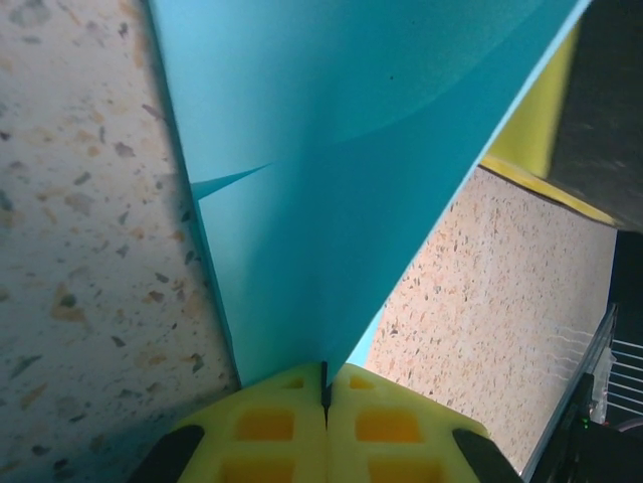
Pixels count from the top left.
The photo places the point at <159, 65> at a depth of 6.1 cm.
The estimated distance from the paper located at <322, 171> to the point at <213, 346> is 4.1 cm.
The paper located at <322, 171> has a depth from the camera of 8.3 cm.
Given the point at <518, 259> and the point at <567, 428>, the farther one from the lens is the point at <567, 428>.
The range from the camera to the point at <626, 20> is 7.4 cm.
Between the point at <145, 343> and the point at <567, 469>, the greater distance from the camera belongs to the point at <567, 469>.
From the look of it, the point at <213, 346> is 7.5 cm from the camera.
